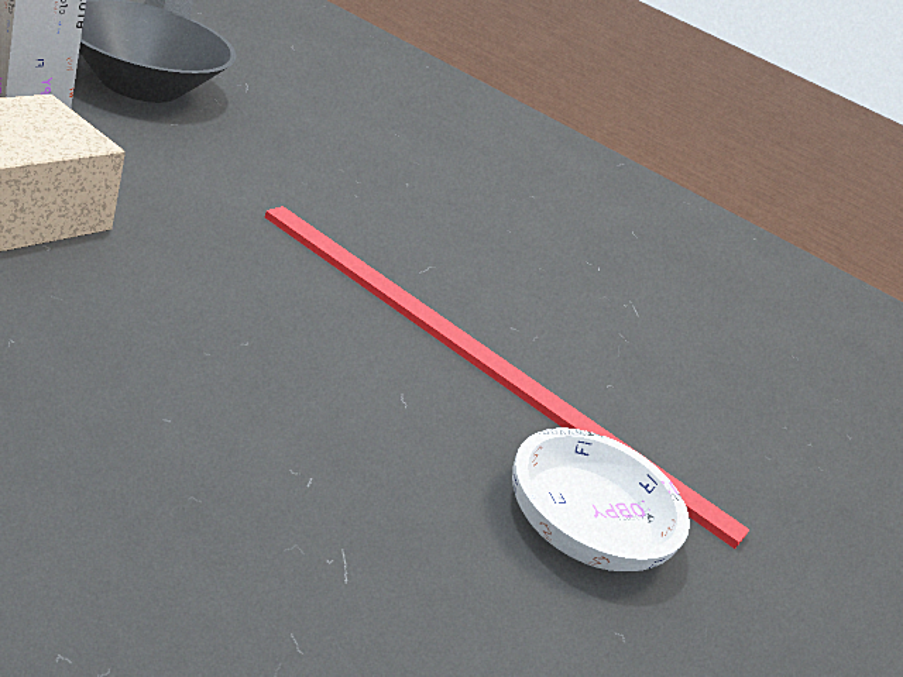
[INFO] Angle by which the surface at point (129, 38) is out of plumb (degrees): 41
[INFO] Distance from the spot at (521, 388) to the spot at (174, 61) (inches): 12.2
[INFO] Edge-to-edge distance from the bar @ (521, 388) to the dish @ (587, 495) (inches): 0.4
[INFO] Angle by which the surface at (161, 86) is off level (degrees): 49
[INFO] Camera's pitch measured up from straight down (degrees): 59
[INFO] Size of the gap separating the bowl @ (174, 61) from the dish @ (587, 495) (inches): 11.2
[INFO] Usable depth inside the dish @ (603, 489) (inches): 0.5
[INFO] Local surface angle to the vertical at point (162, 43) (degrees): 41
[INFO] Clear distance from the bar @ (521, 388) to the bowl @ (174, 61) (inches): 3.8
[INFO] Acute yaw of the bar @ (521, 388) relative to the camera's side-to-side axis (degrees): 37
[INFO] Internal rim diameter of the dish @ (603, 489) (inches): 2.4
